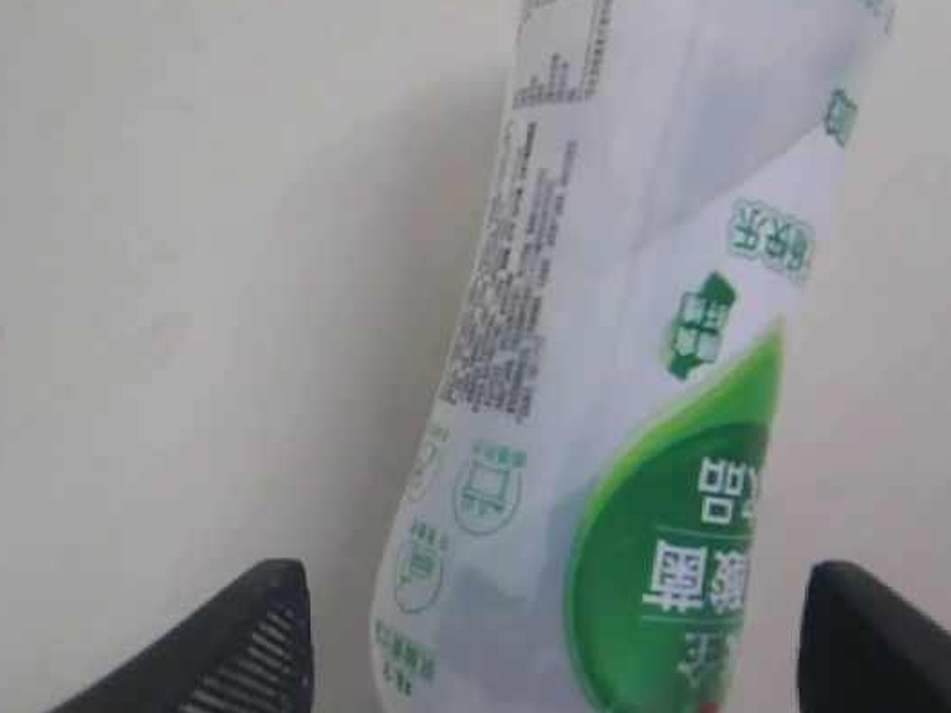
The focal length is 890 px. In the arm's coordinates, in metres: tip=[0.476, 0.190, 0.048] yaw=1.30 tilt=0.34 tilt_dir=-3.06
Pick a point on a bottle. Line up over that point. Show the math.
Bottle: pixel (610, 434)
Spot straight below the gripper: (568, 614)
Gap right in the image ≈ 0.005 m
Gap up in the image ≈ 0.025 m
Image right, in the arm's axes = (cos(yaw), sin(yaw)) = (cos(1.30), sin(1.30)) = (0.267, 0.964)
Image up, in the arm's axes = (-sin(yaw), cos(yaw)) = (-0.964, 0.267)
Move = gap right * image right + gap up * image up = 0.005 * (0.267, 0.964) + 0.025 * (-0.964, 0.267) = (-0.023, 0.011) m
Target = tip + move = (0.476, 0.190) + (-0.023, 0.011) = (0.453, 0.201) m
Length of the move = sqrt((-0.023)^2 + 0.011^2) = 0.025 m
Lined up before moving (within 0.02 m)? 0.025 >= 0.02, so no
